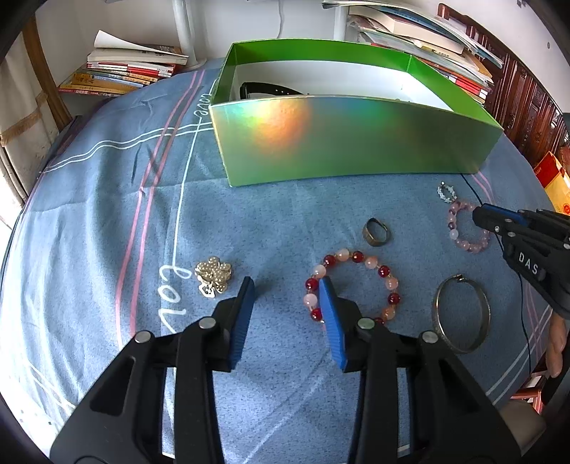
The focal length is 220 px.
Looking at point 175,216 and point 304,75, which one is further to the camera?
point 304,75

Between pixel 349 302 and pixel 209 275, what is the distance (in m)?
0.08

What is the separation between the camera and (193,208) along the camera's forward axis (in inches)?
6.33

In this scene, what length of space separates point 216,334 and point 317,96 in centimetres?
12.8

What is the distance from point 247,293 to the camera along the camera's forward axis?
0.348 feet

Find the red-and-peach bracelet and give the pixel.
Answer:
(378, 264)

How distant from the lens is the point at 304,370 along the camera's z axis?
0.341 ft

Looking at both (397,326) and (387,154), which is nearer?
(397,326)

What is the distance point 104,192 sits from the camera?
17.1 cm

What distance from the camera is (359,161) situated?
0.16 m

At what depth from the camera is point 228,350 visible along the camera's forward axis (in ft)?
0.21

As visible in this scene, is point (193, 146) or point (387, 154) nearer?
point (387, 154)

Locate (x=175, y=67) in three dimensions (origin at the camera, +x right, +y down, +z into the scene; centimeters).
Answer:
(-22.1, -32.1, 31.6)

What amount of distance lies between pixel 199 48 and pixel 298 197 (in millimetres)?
527

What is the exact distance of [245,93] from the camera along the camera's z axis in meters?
0.20

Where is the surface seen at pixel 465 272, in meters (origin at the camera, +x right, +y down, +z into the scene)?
(0.145, 0.037, 0.129)

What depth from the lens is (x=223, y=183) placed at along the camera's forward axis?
0.573ft

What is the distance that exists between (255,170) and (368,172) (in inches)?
3.67
